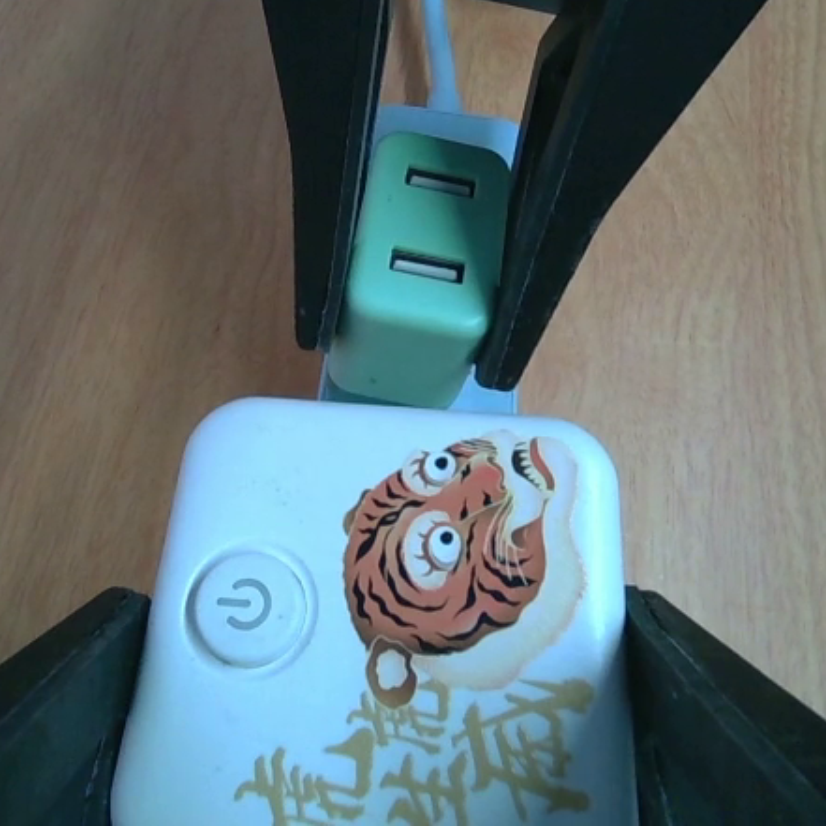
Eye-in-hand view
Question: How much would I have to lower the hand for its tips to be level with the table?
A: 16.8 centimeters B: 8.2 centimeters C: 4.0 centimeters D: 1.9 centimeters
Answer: B: 8.2 centimeters

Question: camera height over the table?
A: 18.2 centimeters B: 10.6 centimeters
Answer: A: 18.2 centimeters

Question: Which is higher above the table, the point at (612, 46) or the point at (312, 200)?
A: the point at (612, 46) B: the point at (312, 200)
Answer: A: the point at (612, 46)

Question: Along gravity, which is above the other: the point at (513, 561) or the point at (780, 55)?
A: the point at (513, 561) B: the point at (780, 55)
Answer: A: the point at (513, 561)

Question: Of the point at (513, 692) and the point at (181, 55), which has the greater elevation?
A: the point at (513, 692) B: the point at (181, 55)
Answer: A: the point at (513, 692)

